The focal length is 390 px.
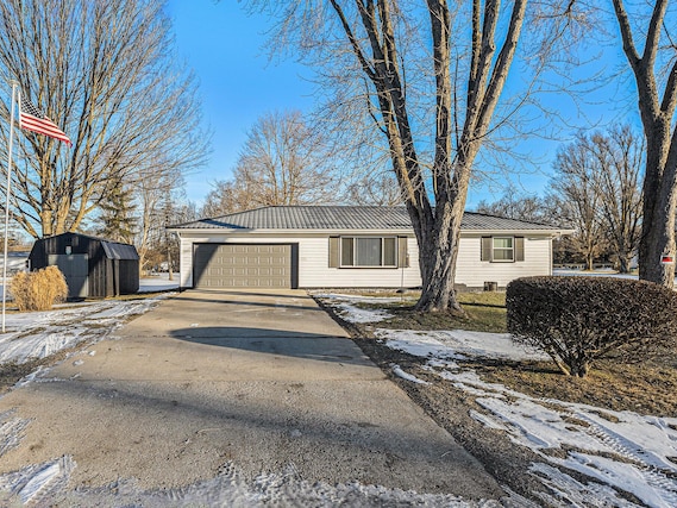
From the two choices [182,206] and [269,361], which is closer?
[269,361]

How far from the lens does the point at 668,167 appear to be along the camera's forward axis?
6495 mm

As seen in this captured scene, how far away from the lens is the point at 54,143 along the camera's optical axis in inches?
562

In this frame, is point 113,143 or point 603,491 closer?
point 603,491

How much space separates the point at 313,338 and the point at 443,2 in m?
6.70

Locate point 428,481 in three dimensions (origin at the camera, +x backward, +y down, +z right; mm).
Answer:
(-2152, 1279, 511)

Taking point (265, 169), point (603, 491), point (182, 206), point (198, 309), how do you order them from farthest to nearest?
point (182, 206) → point (265, 169) → point (198, 309) → point (603, 491)

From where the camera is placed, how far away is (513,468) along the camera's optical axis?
229 cm

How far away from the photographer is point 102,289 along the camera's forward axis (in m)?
13.1

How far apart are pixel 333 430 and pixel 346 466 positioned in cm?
52

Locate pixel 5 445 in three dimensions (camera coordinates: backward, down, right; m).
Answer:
(-2.59, 1.25, -2.17)

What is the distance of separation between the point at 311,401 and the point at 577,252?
42468mm

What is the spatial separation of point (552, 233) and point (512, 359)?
471 inches

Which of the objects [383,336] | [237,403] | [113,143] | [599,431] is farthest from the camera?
[113,143]

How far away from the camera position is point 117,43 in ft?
45.8

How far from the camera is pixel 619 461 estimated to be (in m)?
2.35

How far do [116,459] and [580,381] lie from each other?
13.5 ft

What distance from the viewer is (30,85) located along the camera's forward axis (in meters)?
13.4

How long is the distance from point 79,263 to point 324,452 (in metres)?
13.2

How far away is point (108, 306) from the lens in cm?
1021

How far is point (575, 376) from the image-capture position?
157 inches

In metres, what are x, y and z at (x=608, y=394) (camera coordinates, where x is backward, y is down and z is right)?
(-3.53, 1.32, 2.53)
